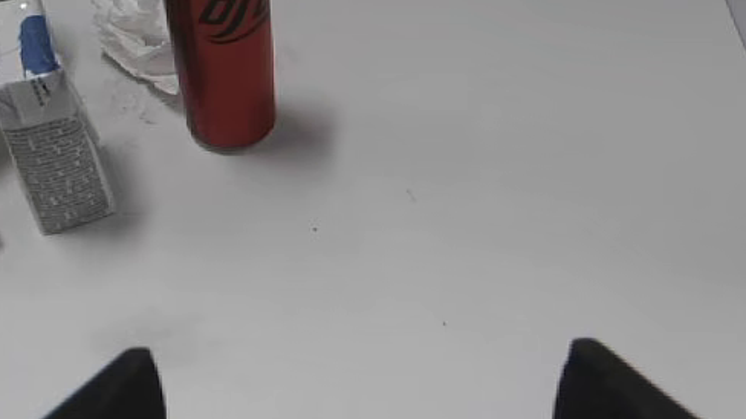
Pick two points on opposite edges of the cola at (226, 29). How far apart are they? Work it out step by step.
Actual span ~ 5.6 cm
Edges: (171, 32), (271, 27)
Span in the image = sqrt((271 - 171)**2 + (32 - 27)**2) = 100 px
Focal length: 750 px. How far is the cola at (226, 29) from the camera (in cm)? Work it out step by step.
Distance from the camera = focal length * actual span / span in the image = 750 * 5.6 / 100 = 42.0 cm
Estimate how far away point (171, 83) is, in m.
0.498
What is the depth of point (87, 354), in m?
0.384
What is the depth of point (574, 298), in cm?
41.5
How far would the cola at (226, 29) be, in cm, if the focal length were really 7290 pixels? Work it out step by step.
Distance from the camera = focal length * actual span / span in the image = 7290 * 5.6 / 100 = 408.2 cm
